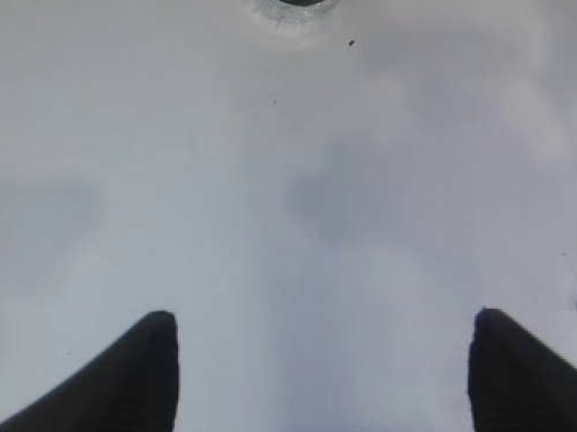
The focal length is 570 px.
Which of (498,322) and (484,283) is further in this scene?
(484,283)

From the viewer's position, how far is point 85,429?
0.259 ft

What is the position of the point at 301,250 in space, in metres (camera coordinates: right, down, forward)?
(0.008, 0.021, 0.343)

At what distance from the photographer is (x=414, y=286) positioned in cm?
34.9

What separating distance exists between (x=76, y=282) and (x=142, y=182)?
66mm

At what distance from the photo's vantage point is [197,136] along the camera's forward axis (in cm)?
34.6

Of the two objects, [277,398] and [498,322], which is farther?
[277,398]

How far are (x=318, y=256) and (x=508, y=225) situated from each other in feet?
0.420

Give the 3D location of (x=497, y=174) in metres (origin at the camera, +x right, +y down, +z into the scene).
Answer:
(0.137, -0.027, 0.371)

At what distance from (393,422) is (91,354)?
0.569ft

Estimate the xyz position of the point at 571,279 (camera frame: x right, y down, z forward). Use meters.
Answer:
(0.183, 0.041, 0.366)

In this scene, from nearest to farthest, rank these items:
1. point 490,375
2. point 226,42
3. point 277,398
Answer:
1. point 490,375
2. point 277,398
3. point 226,42

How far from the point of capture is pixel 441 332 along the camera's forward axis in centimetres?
34.7

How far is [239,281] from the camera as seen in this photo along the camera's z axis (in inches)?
13.16

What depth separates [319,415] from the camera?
0.328m

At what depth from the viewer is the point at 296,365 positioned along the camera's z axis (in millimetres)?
331

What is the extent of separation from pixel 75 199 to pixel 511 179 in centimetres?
27.0

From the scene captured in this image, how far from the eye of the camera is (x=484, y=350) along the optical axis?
0.109 m

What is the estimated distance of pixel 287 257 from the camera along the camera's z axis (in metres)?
0.341

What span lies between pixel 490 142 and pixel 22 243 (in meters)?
0.290

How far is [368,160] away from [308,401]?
0.487ft

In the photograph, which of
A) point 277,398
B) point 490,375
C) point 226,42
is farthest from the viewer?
point 226,42
